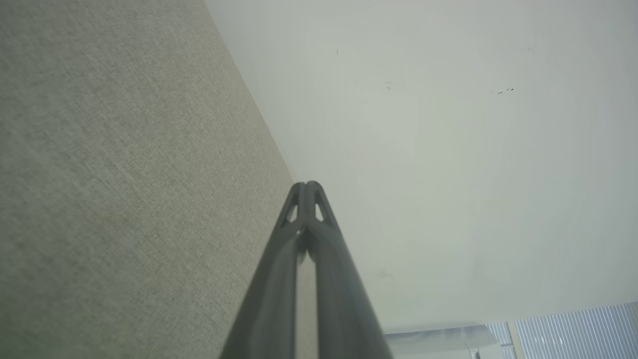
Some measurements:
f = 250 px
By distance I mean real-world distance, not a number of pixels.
The distance from the point at (x=149, y=16) to the point at (x=79, y=268) is 8 in.
In this image, the depth of the point at (x=411, y=125) is roughly 25 in.
Comparing how far the point at (x=404, y=313) and the point at (x=227, y=195) are from the camera, the farther is the point at (x=404, y=313).
The camera sees the point at (x=574, y=261) at a depth of 32 in.
The depth of the point at (x=149, y=16) is 8 in.
The point at (x=578, y=76) appears at a camera distance of 21 in.
